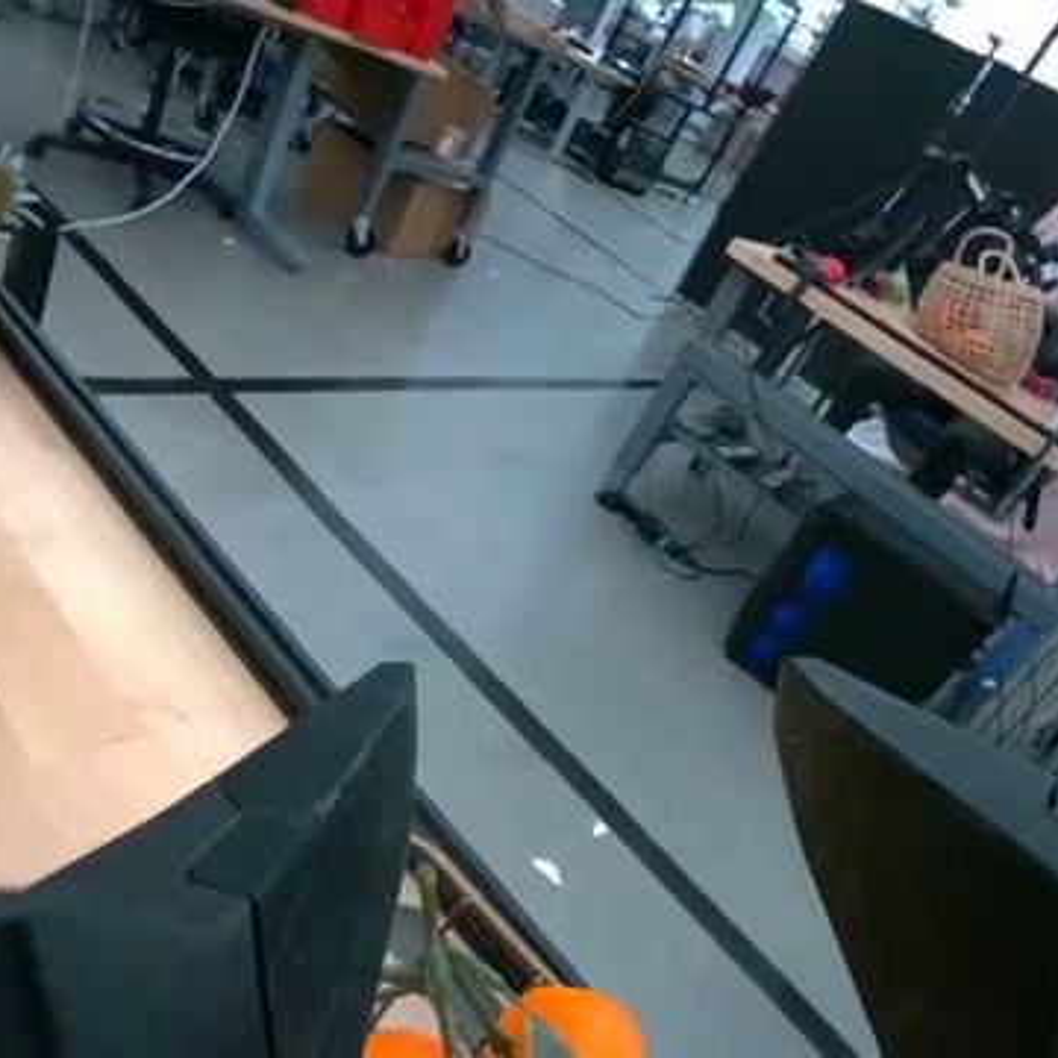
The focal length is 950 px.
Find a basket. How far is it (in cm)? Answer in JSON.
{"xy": [980, 307], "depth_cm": 231.1}
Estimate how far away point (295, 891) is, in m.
0.064
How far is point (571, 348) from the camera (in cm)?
378.9
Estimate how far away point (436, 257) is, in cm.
391.8
